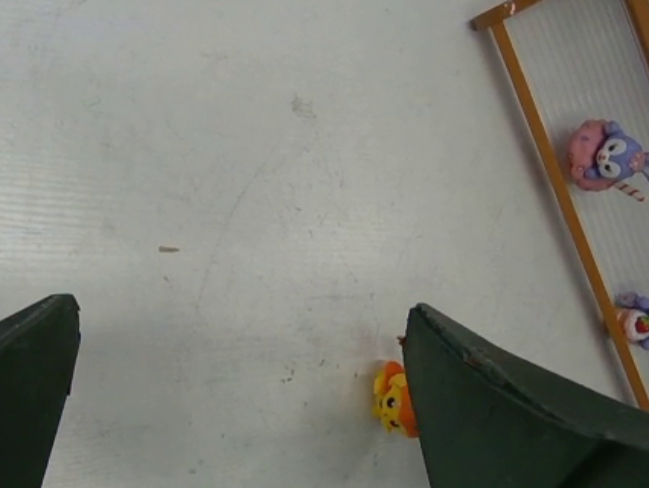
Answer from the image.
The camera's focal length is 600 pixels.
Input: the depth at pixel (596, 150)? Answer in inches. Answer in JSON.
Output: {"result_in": 19.0}
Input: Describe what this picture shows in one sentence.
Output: Two dark gripper fingers reach over a scuffed white surface, with a small yellow and orange toy by the right finger and purple and pink figurines inside a wooden-edged frame on the right.
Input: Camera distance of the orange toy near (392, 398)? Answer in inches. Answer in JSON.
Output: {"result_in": 15.3}
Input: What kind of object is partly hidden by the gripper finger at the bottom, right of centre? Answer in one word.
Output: Toy
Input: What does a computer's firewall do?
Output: It monitors network traffic and blocks connections that aren't allowed.
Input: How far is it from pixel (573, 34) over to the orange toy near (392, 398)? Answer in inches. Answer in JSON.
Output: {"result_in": 13.7}
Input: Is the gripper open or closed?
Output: The gripper is open, with a wide gap between its two dark fingers.
